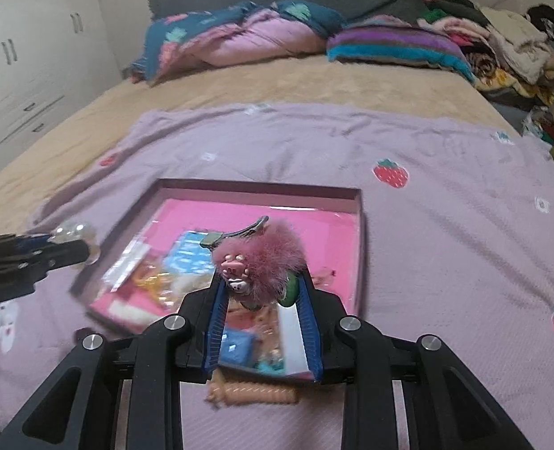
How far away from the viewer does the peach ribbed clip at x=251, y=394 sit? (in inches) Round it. about 7 inches
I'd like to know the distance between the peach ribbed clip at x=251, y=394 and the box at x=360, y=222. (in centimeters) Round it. about 21 centimeters
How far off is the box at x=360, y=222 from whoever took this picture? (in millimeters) about 295 millimeters
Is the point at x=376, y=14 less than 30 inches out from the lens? nope
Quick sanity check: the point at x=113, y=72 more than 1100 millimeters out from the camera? yep
